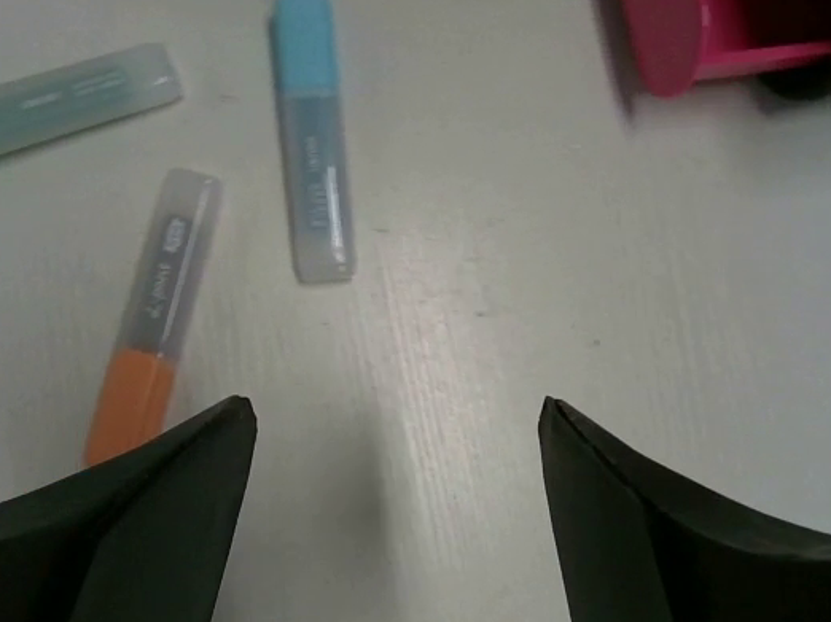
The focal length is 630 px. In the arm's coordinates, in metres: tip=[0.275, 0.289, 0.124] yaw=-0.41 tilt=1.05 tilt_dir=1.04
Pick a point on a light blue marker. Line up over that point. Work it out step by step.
Light blue marker: at (303, 13)
Spot straight below the gripper: (353, 423)
Gap right in the image: about -0.027 m
Gap up in the image: about 0.162 m
Image right, in the arm's axes = (cos(yaw), sin(yaw)) = (cos(-0.41), sin(-0.41)) = (0.917, -0.399)
Image up, in the arm's axes = (-sin(yaw), cos(yaw)) = (0.399, 0.917)
Move = gap right * image right + gap up * image up = -0.027 * (0.917, -0.399) + 0.162 * (0.399, 0.917) = (0.040, 0.159) m
Target = tip + move = (0.275, 0.289) + (0.040, 0.159) = (0.315, 0.448) m
Distance to move = sqrt(0.040^2 + 0.159^2) = 0.164 m
Lined up before moving (within 0.02 m)? 0.164 >= 0.02, so no
